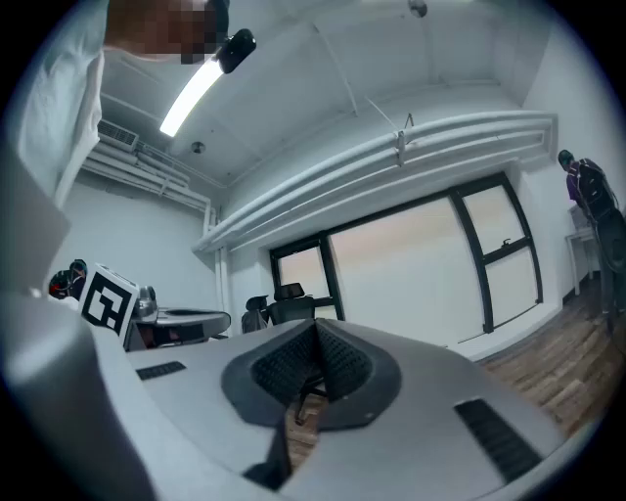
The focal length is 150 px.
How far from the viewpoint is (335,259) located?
1911mm

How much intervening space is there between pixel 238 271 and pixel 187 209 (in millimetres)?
1467

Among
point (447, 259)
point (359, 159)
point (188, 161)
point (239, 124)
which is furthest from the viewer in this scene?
point (188, 161)

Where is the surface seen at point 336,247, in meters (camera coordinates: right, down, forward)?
(0.305, 0.010, 1.930)

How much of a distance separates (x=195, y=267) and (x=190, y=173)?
1.686 metres

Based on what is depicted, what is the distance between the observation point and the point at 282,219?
1.931 m

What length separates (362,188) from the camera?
5.061 ft

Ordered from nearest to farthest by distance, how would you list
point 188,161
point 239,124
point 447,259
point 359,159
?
point 359,159
point 447,259
point 239,124
point 188,161

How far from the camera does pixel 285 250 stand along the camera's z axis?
88.01 inches

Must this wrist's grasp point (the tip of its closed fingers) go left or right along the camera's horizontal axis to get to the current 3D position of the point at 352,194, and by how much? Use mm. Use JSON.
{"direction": "right", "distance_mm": 447}

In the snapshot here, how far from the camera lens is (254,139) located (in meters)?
1.896

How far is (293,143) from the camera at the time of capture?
204.8 centimetres

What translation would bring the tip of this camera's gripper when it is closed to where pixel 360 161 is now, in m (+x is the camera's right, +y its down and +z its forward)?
(0.432, -0.824, 1.101)

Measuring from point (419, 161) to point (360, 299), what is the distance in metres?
1.671

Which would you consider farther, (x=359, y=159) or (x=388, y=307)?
(x=388, y=307)

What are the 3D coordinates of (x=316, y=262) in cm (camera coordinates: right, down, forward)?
(3.5, 22.5, 200.2)

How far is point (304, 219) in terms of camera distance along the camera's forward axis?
1.832 meters

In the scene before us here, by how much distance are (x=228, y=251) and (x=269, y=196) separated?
1.639 m

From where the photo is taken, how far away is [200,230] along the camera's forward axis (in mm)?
2277

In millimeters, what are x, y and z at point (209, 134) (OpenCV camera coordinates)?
(-1544, -1660, 1601)

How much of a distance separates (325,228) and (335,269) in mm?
558

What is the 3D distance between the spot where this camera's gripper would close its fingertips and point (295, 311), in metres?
1.612

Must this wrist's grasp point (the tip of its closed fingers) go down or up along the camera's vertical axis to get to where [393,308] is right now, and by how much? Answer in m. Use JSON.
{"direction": "down", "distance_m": 0.660}

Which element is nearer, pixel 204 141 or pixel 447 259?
pixel 447 259

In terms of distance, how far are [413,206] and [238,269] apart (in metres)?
2.697

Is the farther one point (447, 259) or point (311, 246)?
point (311, 246)

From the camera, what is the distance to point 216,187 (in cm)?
255.4
